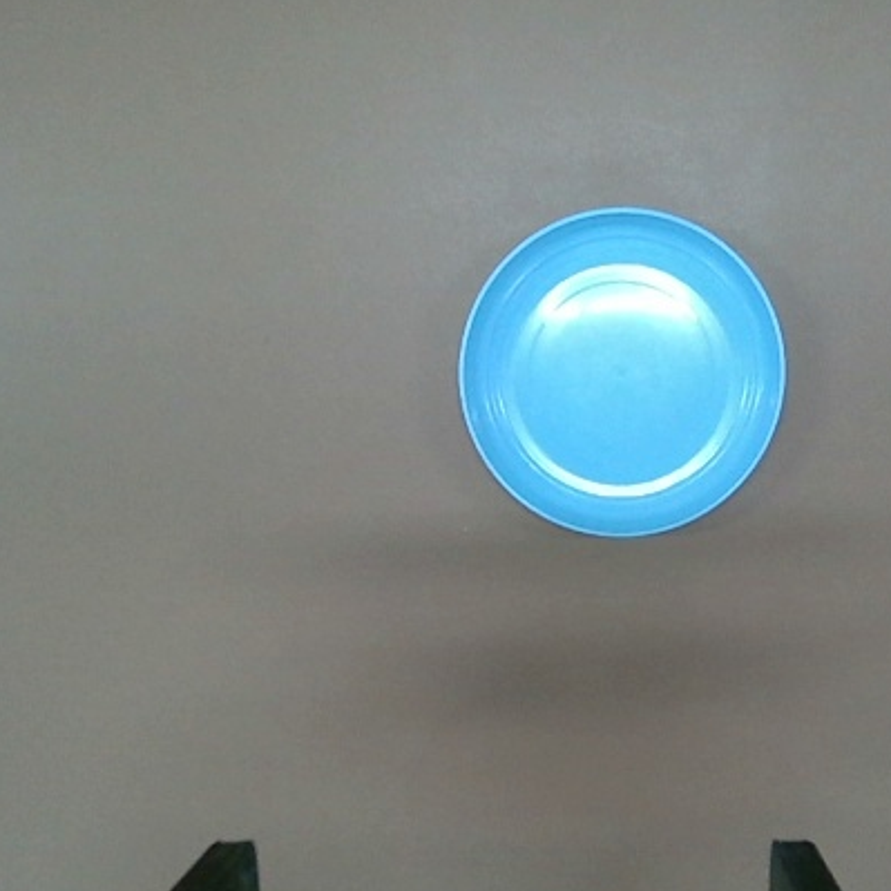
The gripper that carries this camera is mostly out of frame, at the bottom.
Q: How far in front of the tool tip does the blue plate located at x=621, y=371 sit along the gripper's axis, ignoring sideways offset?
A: Around 15.4 inches forward.
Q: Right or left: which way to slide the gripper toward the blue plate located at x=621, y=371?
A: Right, judging by the image.
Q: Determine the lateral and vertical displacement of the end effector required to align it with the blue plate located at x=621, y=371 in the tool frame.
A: You'd move 1.6 inches right and 5.1 inches up.
